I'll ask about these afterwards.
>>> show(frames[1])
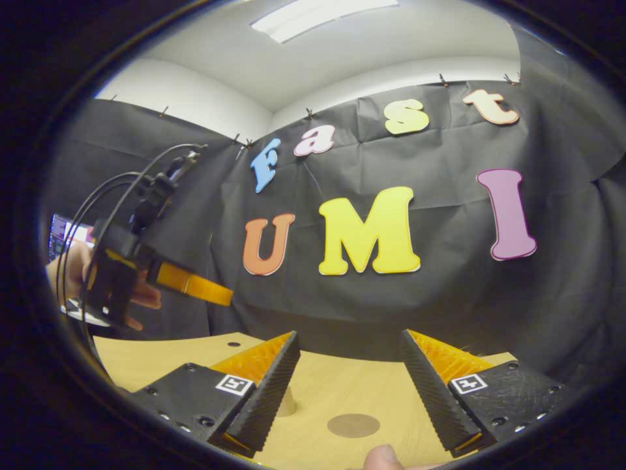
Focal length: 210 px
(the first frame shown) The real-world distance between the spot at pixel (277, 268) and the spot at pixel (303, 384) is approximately 54 centimeters.
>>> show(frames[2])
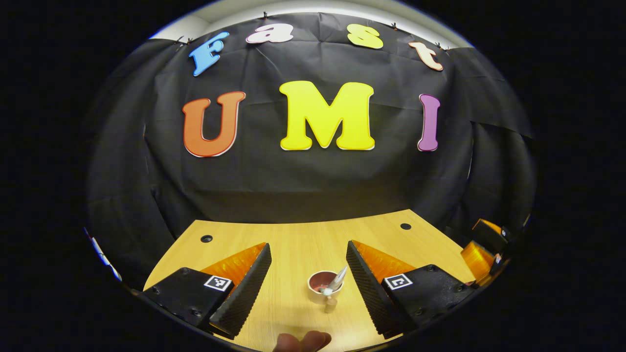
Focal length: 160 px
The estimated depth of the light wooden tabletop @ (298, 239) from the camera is 50 centimeters.
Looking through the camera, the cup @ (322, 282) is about 28 centimeters away.
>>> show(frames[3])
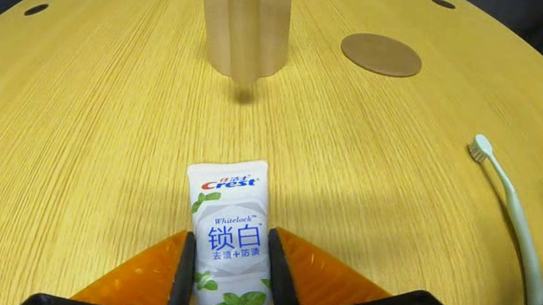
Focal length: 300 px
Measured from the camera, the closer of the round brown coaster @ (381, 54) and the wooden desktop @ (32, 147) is the wooden desktop.
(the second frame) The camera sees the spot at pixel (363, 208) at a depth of 63 centimeters.
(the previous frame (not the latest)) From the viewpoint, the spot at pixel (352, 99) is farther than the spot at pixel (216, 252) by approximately 10 centimeters.
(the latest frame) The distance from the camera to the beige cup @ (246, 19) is 17 centimeters.
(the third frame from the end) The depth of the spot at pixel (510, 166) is 39 centimeters.
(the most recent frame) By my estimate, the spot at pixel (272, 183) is 18 centimeters from the camera.
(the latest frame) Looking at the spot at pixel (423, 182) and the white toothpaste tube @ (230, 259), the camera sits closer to the white toothpaste tube @ (230, 259).
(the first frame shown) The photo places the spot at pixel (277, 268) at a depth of 86 centimeters.
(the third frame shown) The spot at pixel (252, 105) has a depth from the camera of 22 centimeters.
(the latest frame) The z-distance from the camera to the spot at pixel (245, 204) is 14 centimeters.
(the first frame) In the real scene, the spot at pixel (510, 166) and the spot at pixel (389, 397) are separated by 80 centimeters, point to point.
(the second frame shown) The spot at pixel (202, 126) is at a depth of 47 centimeters.
